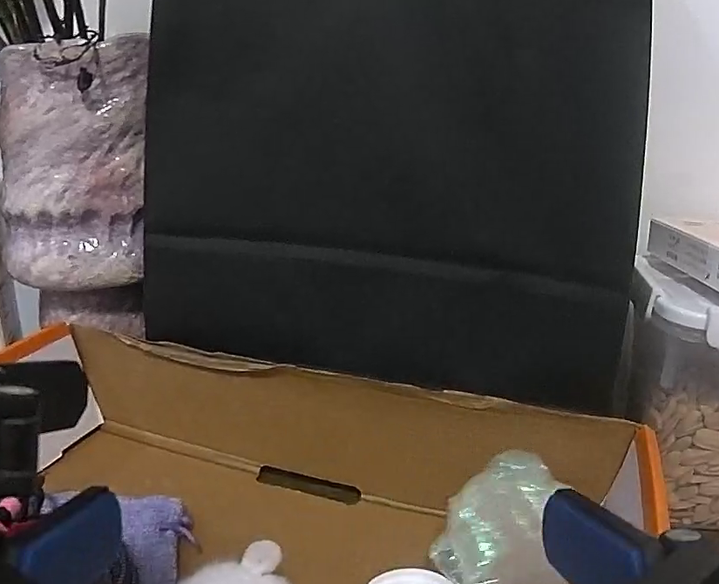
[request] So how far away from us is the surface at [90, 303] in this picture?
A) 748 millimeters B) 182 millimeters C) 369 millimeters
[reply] C
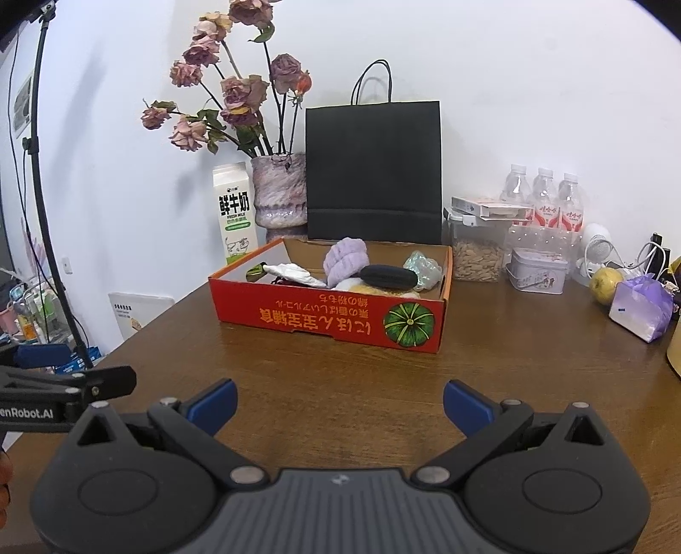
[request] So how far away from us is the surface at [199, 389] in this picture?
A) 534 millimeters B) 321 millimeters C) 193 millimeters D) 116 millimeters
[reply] B
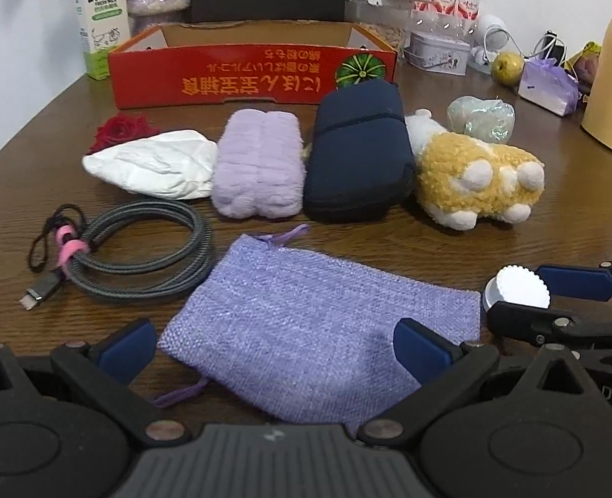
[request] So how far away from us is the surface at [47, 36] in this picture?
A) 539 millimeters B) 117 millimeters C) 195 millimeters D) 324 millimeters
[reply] A
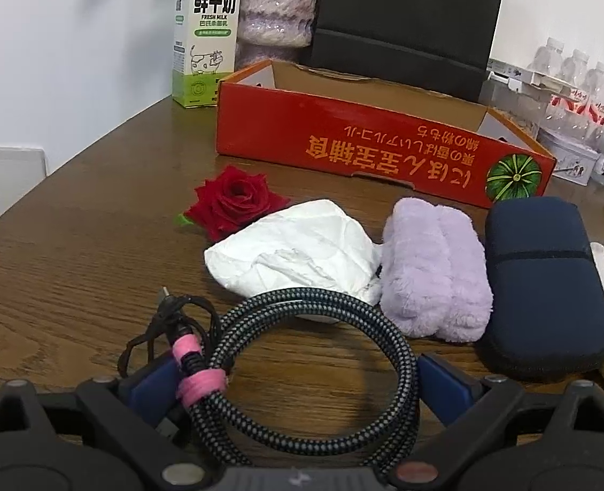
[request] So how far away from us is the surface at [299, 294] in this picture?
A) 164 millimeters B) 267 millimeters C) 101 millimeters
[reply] A
